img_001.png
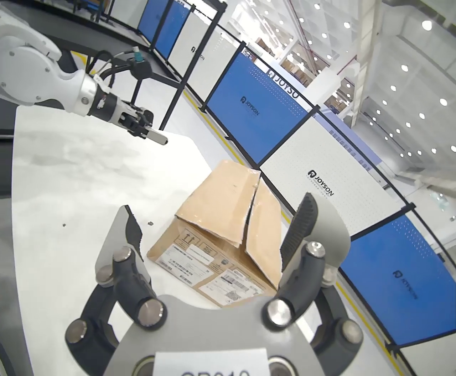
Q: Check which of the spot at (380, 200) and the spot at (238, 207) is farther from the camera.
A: The spot at (380, 200) is further.
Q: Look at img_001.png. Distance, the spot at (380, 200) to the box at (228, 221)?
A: Approximately 234.4 centimeters.
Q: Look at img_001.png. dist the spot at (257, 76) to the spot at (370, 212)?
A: About 231.2 centimeters.
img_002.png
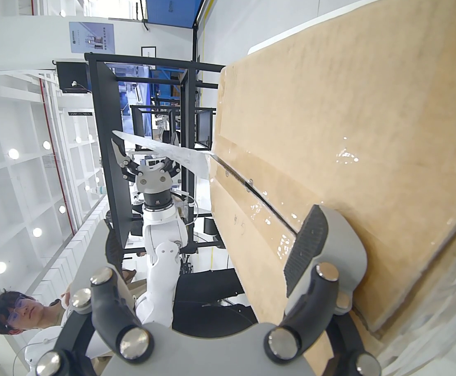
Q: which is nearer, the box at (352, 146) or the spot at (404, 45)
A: Going with the spot at (404, 45).
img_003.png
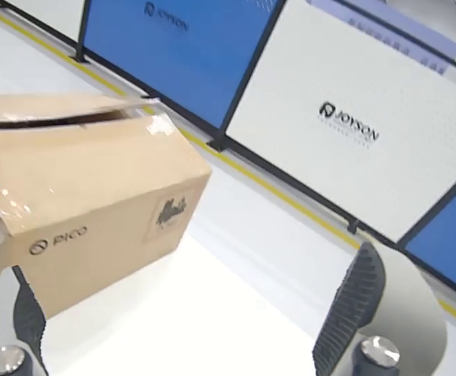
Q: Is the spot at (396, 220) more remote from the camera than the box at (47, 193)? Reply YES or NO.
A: YES.
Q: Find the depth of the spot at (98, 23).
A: Around 277.3 centimeters.
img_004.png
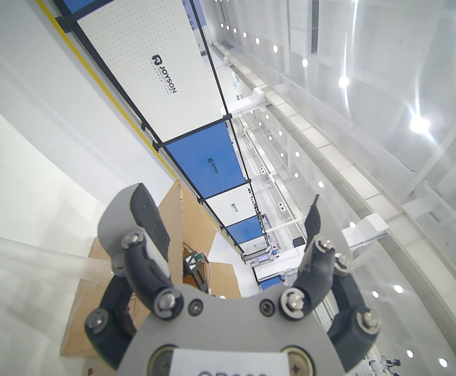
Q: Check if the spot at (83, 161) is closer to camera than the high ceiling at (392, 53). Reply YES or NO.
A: YES.
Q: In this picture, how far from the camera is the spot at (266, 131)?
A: It's roughly 913.5 centimeters from the lens.
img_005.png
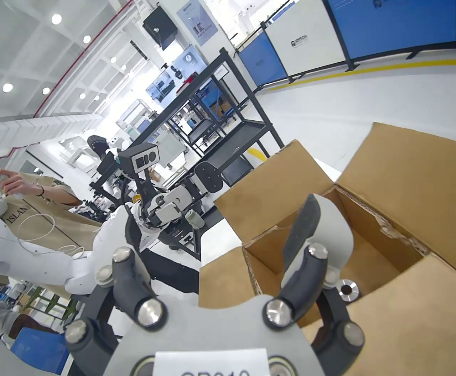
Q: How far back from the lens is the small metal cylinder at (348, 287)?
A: Estimated at 30.2 centimeters.
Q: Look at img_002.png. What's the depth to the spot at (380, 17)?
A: Roughly 7.8 centimeters from the viewpoint.
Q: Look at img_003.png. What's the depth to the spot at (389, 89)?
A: Roughly 214.8 centimeters from the viewpoint.
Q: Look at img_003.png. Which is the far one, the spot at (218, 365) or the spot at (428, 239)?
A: The more distant is the spot at (428, 239).
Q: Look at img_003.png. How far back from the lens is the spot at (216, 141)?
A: 261.3 centimeters or so.
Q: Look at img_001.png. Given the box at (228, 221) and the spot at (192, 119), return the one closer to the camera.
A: The box at (228, 221), I think.
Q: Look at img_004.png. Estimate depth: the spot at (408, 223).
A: I'd say 521.9 centimeters.
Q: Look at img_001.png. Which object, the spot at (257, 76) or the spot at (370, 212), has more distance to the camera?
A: Farther: the spot at (257, 76)
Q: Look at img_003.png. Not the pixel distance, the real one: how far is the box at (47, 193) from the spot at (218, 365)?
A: Around 29.7 centimeters.
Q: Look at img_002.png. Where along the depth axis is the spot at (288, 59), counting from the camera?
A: Its depth is about 14.1 centimeters.
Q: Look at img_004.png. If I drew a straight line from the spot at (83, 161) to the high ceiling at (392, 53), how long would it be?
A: It comes to 638.2 centimeters.
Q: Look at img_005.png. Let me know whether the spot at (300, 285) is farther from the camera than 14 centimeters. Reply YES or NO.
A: NO.
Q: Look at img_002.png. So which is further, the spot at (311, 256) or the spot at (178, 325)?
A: The spot at (178, 325) lies farther out.
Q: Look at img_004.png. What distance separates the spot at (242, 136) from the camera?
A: 864.7 centimeters.
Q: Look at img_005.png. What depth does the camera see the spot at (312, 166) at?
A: Depth: 34.3 centimeters.
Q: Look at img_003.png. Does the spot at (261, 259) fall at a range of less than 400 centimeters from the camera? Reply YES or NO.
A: YES.
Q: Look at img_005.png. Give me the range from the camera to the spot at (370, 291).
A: 30.6 centimeters.
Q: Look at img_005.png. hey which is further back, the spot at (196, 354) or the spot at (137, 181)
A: The spot at (137, 181) sits farther back.
